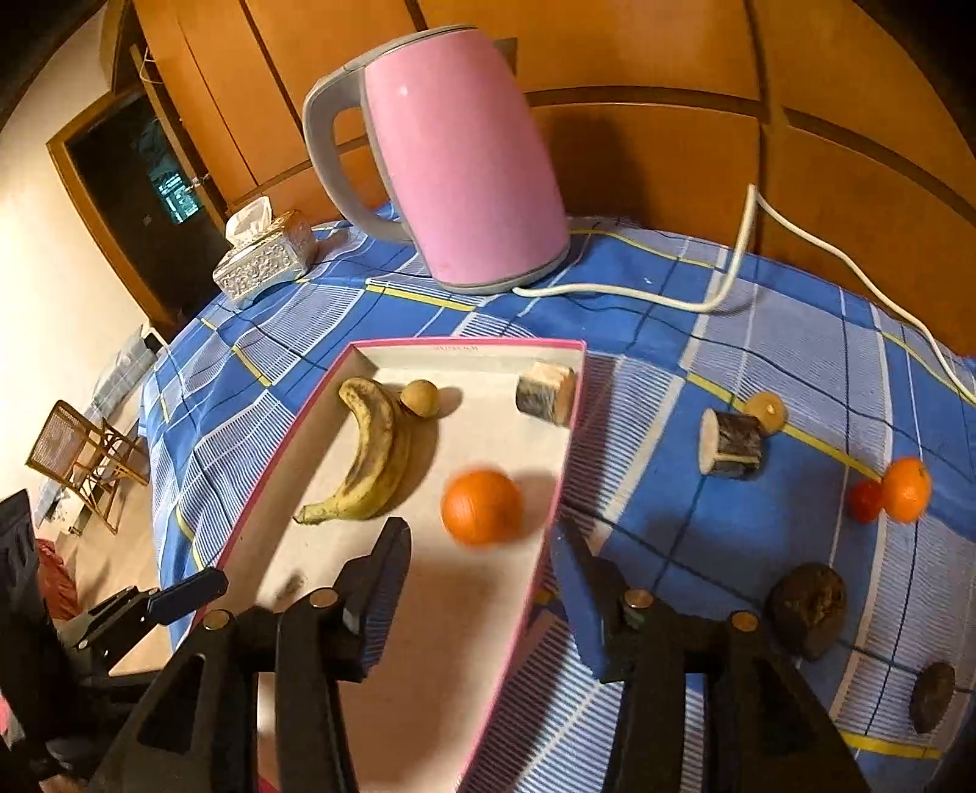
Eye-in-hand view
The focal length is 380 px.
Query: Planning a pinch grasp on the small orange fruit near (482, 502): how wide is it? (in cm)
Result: 3.7 cm.
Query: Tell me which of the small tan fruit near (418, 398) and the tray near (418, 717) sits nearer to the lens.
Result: The tray.
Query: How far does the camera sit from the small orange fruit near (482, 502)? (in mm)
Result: 160 mm.
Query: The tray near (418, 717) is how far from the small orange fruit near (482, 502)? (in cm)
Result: 11.1 cm.
